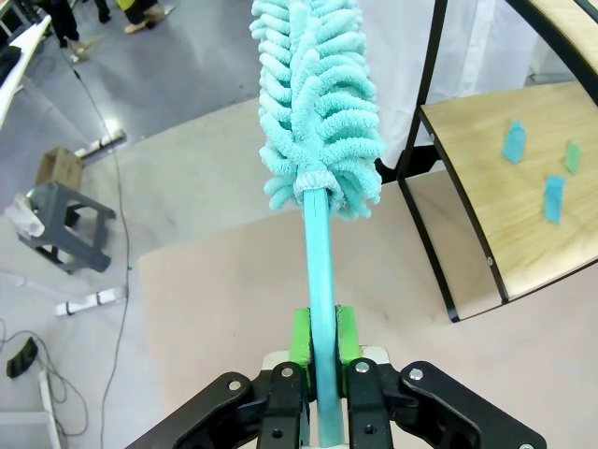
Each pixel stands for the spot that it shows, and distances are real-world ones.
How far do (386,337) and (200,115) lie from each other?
169.2cm

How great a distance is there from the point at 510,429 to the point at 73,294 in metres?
1.866

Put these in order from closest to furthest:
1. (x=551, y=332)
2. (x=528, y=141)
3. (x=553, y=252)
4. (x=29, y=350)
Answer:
(x=553, y=252)
(x=528, y=141)
(x=551, y=332)
(x=29, y=350)

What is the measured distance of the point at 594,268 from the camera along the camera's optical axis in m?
0.367

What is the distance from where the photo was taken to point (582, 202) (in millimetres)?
247

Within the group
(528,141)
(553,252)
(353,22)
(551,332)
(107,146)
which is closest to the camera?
(353,22)

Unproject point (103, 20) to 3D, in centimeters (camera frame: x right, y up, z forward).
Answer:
(-189.5, 199.5, 238.1)

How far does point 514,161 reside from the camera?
0.272 m

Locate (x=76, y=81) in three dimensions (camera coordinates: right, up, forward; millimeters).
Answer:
(-1838, 1202, 2132)

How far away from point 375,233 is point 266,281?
15.3 centimetres

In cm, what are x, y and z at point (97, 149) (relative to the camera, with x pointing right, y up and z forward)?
(-126.1, 49.8, 178.7)

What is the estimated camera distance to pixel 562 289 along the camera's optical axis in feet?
1.206

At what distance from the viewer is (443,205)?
1.435ft

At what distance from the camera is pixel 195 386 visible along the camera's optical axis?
0.390 m

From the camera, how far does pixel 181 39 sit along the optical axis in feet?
6.755

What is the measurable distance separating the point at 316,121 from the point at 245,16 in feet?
8.001

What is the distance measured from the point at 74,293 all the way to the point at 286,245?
155.0 cm

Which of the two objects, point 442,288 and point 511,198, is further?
point 442,288

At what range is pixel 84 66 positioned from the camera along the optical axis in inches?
86.17

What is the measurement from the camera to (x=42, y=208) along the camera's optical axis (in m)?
1.166

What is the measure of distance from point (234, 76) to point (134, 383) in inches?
66.64

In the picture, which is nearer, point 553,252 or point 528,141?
point 553,252

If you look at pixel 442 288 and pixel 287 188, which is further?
pixel 442 288
